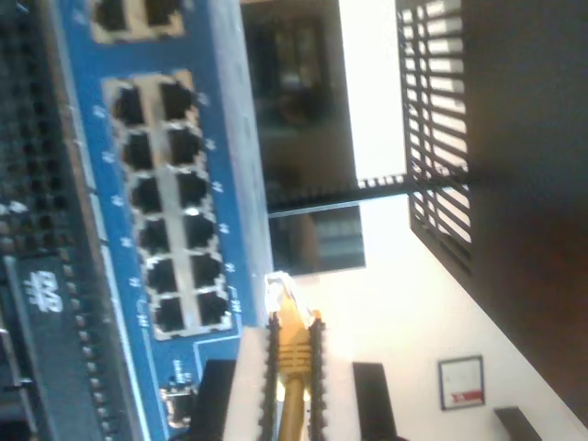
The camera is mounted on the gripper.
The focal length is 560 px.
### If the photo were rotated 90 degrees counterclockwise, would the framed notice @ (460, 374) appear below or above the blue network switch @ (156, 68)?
Above

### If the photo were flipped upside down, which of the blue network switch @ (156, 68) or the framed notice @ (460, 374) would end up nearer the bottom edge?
The blue network switch

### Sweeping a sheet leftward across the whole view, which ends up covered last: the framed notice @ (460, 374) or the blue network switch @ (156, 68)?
The blue network switch

